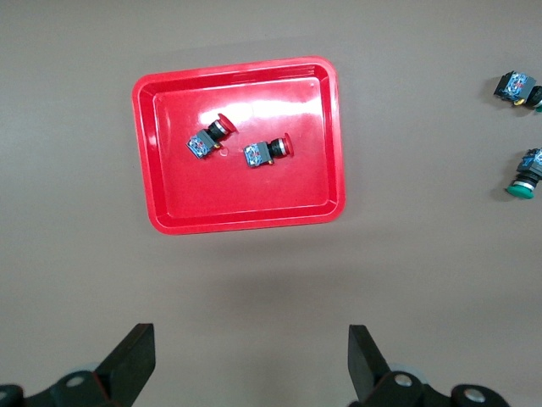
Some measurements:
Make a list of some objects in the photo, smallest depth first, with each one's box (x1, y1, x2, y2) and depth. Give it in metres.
1. small motor with red cap: [243, 133, 293, 167], 0.531 m
2. small motor with red cap: [187, 114, 236, 159], 0.533 m
3. red plastic tray: [132, 57, 346, 234], 0.542 m

